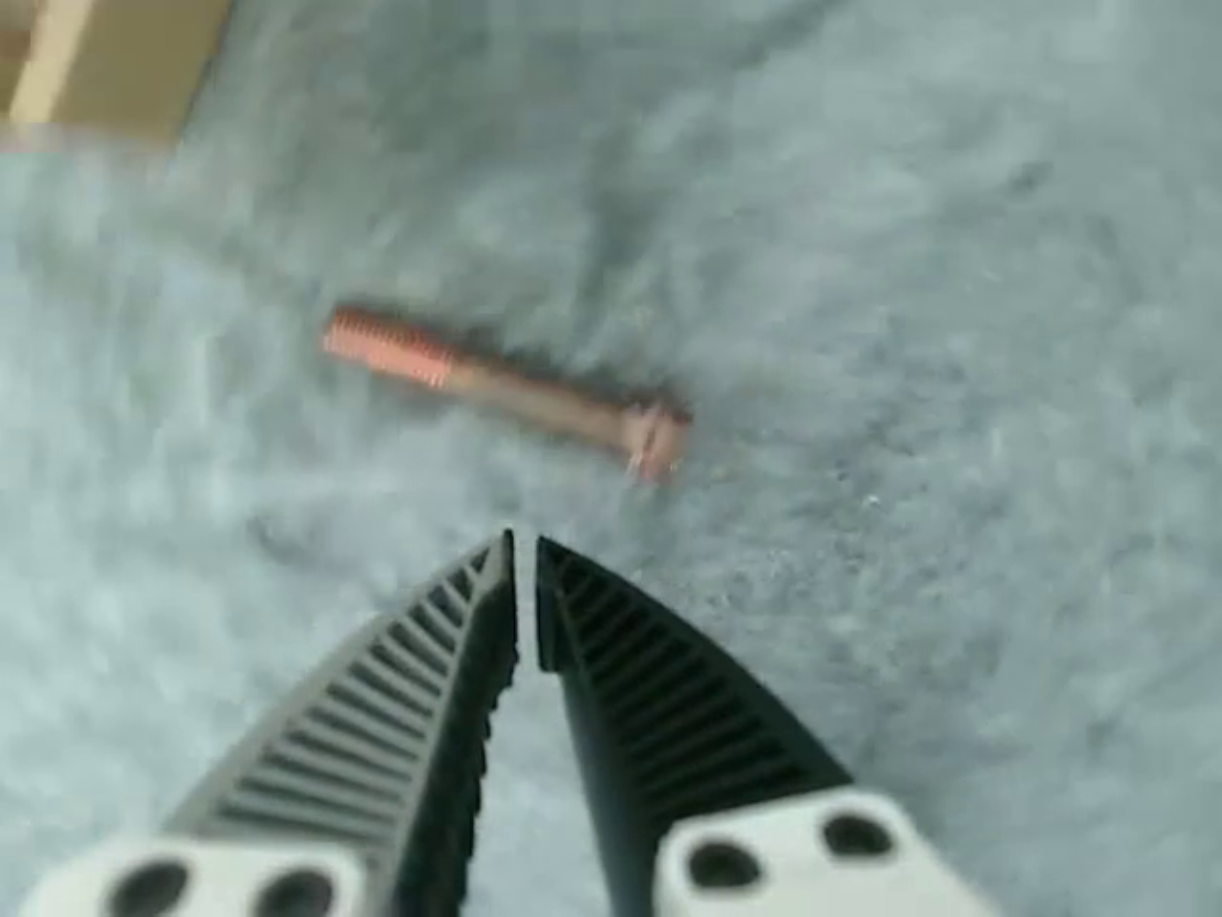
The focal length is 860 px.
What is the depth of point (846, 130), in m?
0.147
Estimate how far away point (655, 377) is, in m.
0.164
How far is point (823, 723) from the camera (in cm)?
18.5
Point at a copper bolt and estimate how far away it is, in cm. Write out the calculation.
Position in the image: (506, 388)
Endpoints: (333, 313), (681, 452)
Size in the image = sqrt((681 - 333)^2 + (452 - 313)^2) = 375 px
Physical size: about 7.2 cm
Depth = focal length * physical size / size in the image = 860 * 7.2 / 375 = 16.5 cm
